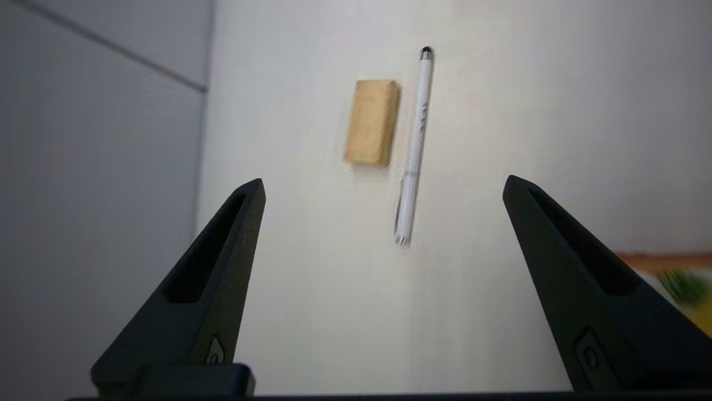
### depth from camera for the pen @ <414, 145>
approximately 26.4 cm

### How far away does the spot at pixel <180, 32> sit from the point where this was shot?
approximately 33.3 cm

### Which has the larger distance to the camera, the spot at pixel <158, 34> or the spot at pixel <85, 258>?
the spot at pixel <158, 34>

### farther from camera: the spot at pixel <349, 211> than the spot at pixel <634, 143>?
yes

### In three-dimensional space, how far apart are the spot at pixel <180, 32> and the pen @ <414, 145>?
approximately 24.9 cm

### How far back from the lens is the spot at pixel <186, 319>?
approximately 7.0 cm

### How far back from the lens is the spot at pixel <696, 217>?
approximately 19.2 cm

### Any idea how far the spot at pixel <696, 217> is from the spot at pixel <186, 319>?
approximately 24.7 cm

